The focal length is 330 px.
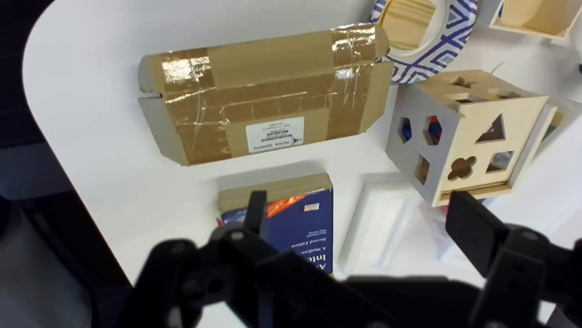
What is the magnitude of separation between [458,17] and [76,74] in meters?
0.50

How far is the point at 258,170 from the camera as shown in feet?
1.77

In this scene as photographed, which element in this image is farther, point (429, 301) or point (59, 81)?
point (59, 81)

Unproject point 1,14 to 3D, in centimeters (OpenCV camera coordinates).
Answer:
(-85.7, -44.4, 98.2)

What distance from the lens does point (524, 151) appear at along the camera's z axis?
1.559ft

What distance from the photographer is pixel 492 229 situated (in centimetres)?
12.6

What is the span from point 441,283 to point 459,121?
1.202ft

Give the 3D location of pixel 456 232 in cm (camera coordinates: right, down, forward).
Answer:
(7.4, 3.0, 15.2)

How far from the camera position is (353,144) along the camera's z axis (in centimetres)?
55.7

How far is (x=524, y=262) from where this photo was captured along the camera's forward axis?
0.308 feet

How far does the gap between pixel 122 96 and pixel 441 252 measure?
0.57 metres

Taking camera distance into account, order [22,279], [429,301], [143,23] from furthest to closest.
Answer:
1. [22,279]
2. [143,23]
3. [429,301]

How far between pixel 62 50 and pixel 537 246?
1.486 feet

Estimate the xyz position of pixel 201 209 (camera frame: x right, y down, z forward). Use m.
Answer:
(-0.152, 0.073, 0.553)

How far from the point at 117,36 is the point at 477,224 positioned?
402 mm

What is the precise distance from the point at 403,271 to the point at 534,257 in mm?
752

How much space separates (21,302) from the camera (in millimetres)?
742

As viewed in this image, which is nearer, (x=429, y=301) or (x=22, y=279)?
(x=429, y=301)

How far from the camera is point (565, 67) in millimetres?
573

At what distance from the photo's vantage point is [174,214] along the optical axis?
0.54m

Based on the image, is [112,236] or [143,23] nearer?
[143,23]

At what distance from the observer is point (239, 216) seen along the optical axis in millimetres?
523

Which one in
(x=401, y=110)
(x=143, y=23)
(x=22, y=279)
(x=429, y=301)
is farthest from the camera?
(x=22, y=279)
